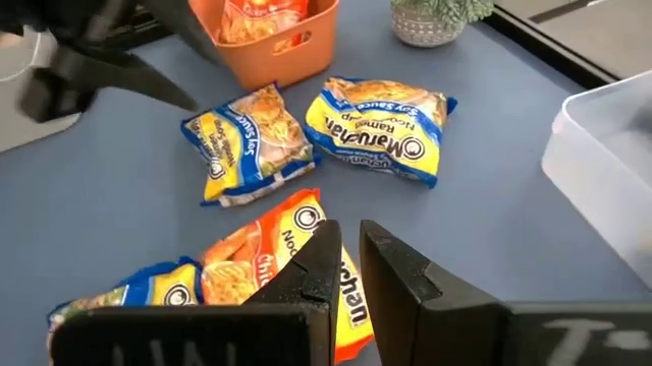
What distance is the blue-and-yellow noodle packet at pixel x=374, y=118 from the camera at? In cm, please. Looking through the camera, the blue-and-yellow noodle packet at pixel x=374, y=118 is about 29.4 centimeters away.
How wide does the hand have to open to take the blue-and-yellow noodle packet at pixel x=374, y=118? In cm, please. The blue-and-yellow noodle packet at pixel x=374, y=118 measures 11.9 centimeters across.
